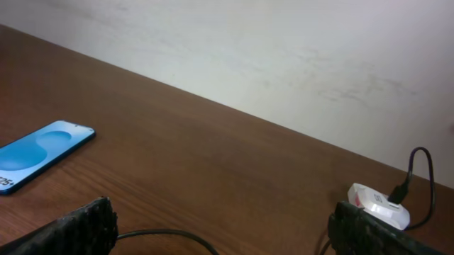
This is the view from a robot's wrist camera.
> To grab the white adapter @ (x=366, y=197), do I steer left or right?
right
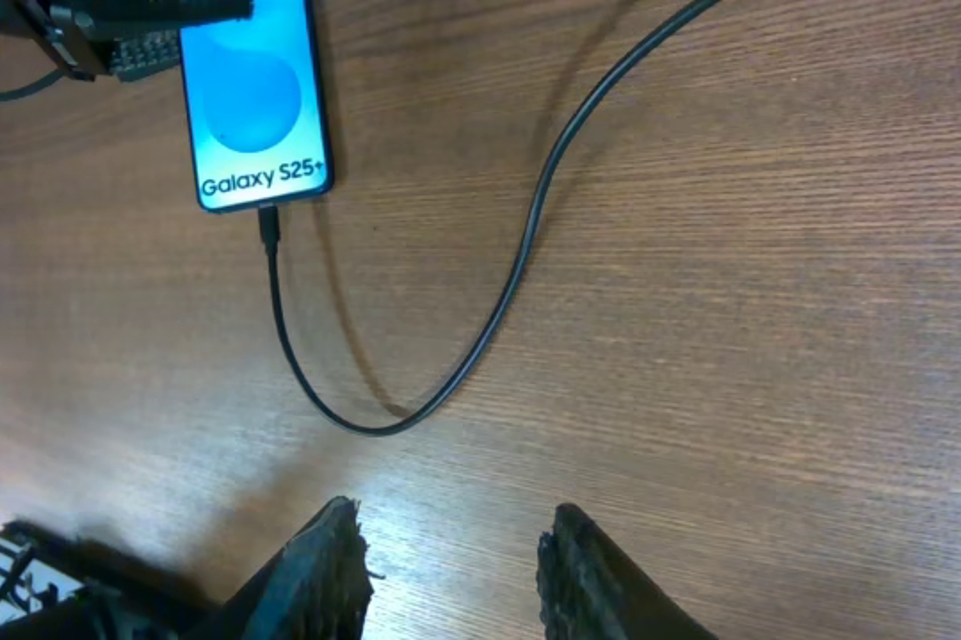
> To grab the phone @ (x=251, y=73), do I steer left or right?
left
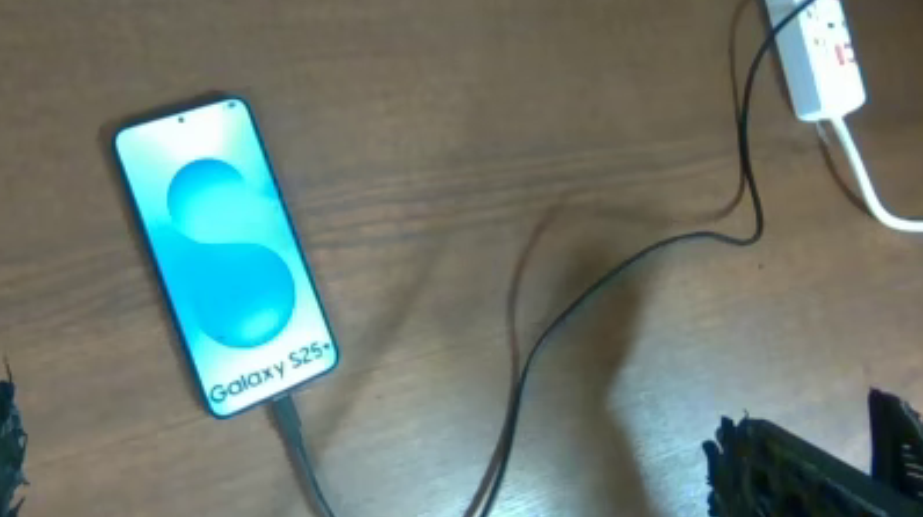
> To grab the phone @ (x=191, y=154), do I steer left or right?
left
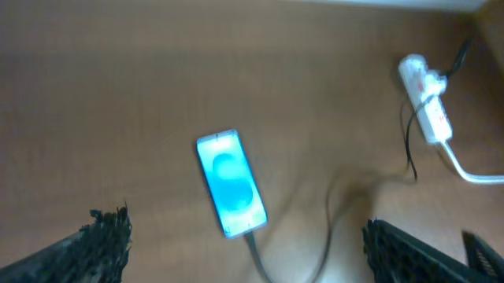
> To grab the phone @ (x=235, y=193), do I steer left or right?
left
